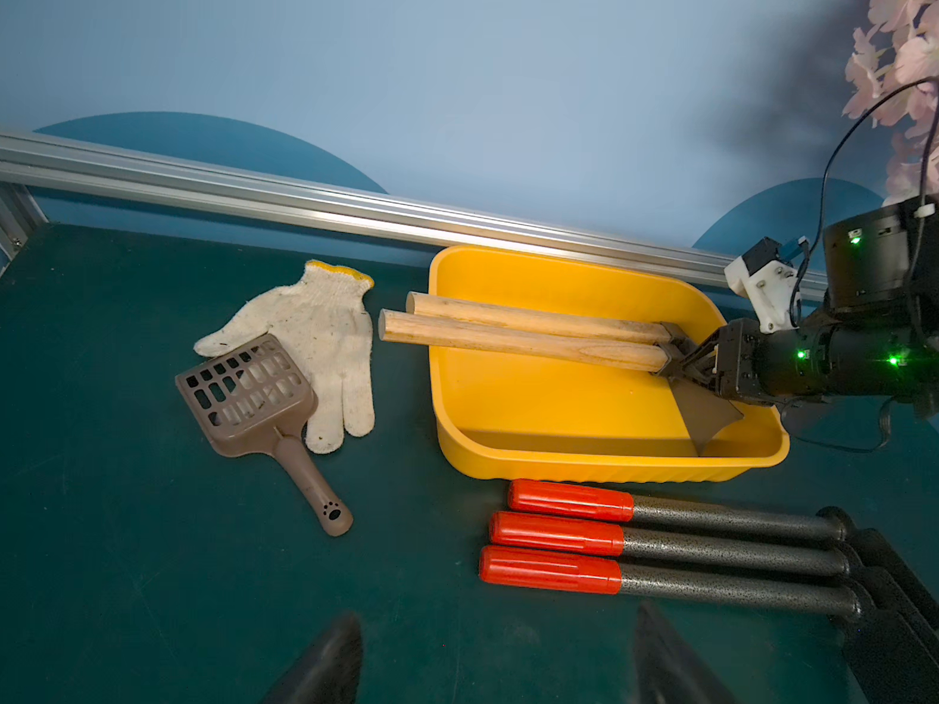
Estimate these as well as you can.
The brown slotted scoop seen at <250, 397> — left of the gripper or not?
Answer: Yes
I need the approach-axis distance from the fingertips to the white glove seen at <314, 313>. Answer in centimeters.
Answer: Along where the gripper points, the separation between its tips and the white glove seen at <314, 313> is 33 cm.
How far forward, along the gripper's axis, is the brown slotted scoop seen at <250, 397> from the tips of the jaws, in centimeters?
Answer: In the gripper's forward direction, the gap from the tips to the brown slotted scoop seen at <250, 397> measures 22 cm.
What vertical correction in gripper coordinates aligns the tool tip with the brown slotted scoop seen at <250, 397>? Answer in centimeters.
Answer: In the gripper's frame, the vertical correction needed to align with the brown slotted scoop seen at <250, 397> is 6 cm down.
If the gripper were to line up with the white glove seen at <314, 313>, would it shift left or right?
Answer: The lateral correction needed for the white glove seen at <314, 313> is to the left.
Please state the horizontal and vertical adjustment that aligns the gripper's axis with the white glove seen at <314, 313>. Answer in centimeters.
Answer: To line the gripper up with the white glove seen at <314, 313> in its own frame, it should move 18 cm left and 3 cm down.
